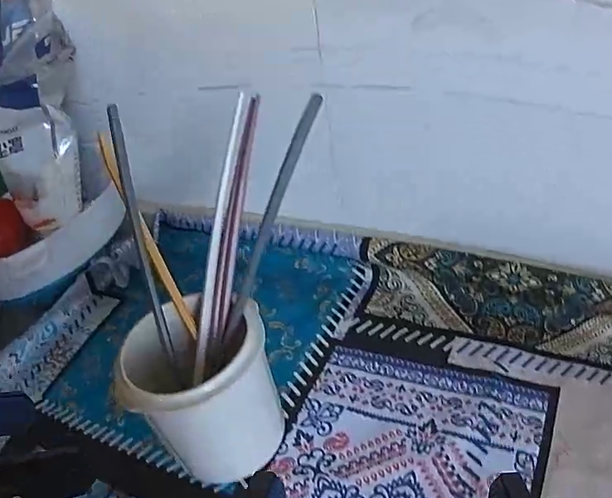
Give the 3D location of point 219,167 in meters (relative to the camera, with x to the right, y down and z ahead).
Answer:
(-0.083, -0.079, 0.482)

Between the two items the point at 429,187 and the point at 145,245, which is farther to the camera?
the point at 429,187

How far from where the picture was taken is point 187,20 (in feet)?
1.32

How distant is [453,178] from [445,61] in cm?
9.2

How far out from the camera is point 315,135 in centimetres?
41.5

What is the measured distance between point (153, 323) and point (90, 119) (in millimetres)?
318

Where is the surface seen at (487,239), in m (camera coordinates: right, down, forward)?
(0.141, -0.011, 0.386)

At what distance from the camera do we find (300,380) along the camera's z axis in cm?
37.2

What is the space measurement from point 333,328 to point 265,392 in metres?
0.12

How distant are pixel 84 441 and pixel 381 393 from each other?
23.8cm

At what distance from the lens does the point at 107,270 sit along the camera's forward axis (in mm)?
505

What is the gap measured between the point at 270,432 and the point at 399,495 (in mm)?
91

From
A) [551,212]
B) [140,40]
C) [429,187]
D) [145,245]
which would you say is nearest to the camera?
[145,245]

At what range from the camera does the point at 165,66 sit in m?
0.44

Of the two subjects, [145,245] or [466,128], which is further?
[466,128]

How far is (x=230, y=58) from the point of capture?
1.335ft

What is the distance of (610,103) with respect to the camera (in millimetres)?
282

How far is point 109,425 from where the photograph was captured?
0.37 metres

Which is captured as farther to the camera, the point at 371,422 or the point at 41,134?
the point at 41,134

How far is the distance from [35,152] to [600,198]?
1.480 feet

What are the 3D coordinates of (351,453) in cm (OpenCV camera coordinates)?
(2.8, 13.2, 31.4)

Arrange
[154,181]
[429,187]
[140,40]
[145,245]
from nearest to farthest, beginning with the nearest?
[145,245] < [429,187] < [140,40] < [154,181]

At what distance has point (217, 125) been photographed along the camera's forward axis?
45.5 cm
